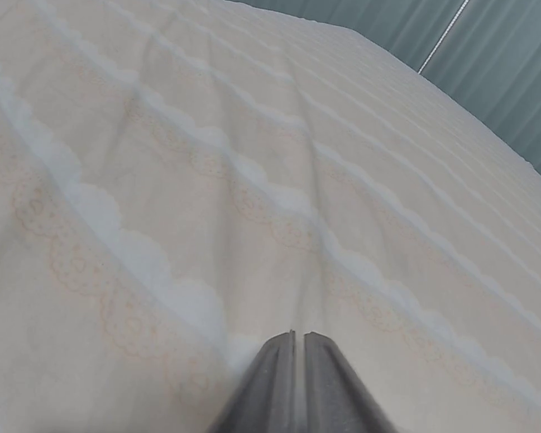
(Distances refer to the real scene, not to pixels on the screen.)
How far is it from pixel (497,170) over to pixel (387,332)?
19.8in
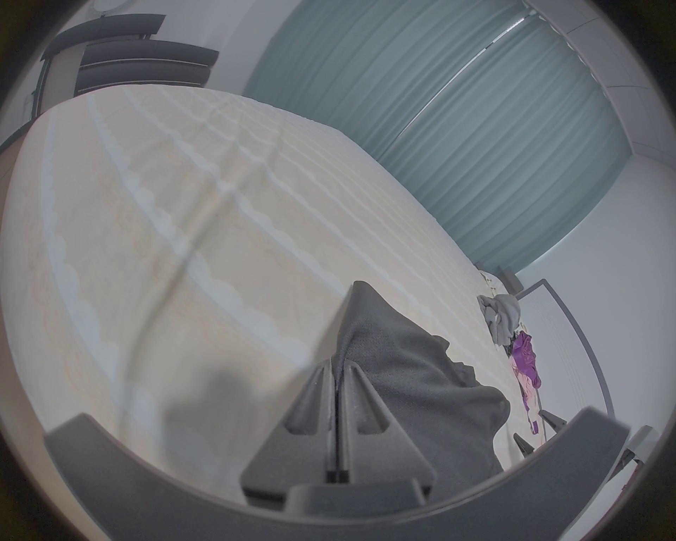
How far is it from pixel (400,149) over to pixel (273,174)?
56.5in
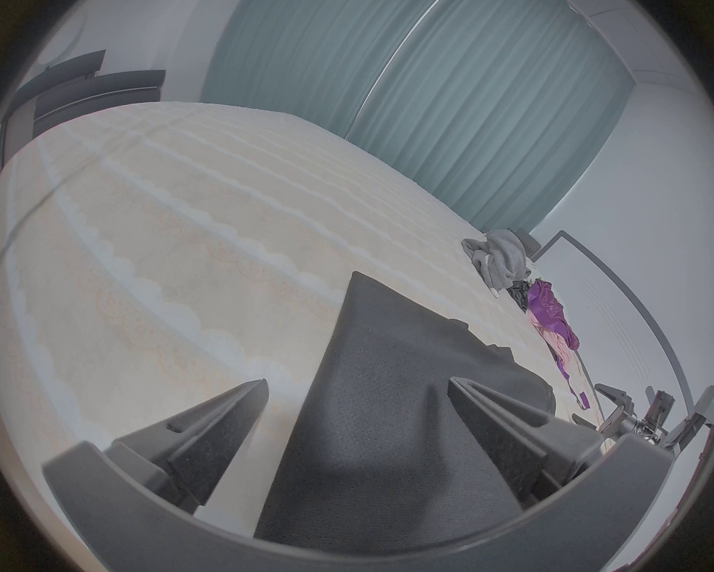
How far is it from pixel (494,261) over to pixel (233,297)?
19.2in
